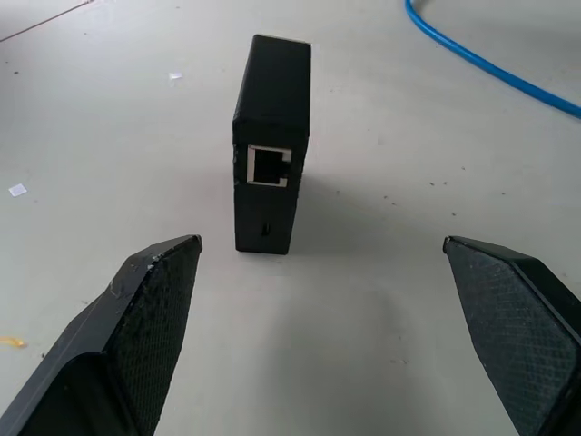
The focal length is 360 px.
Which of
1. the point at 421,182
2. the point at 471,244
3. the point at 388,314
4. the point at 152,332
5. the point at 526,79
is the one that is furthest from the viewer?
the point at 526,79

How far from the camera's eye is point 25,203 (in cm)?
13.7

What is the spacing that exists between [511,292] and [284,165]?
6.1cm

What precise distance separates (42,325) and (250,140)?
0.287 ft

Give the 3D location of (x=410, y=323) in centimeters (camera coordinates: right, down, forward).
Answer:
(3.9, 3.4, 11.5)

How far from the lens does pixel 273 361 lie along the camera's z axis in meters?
0.105

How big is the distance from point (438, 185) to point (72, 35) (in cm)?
22.6

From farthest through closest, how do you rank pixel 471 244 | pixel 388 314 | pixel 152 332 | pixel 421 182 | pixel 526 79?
pixel 526 79 > pixel 421 182 > pixel 388 314 > pixel 471 244 > pixel 152 332

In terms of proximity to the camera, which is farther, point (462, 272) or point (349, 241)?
point (349, 241)

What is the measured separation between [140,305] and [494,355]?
7.6 cm

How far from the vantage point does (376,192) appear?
151 millimetres

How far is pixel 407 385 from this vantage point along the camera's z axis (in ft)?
0.340

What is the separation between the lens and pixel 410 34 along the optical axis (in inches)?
9.39

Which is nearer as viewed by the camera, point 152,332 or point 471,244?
point 152,332

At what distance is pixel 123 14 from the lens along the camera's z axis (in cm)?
23.4

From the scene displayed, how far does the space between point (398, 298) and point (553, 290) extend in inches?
2.27

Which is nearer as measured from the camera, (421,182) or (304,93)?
(304,93)

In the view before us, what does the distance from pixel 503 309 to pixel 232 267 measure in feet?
0.271

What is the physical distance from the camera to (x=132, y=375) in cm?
6.2

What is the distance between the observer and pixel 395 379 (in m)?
0.105

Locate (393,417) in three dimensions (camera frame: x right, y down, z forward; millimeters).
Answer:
(28, 55, 98)

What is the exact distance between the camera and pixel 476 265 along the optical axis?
0.086m

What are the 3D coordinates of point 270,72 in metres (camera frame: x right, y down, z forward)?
(-0.006, -0.043, 0.105)
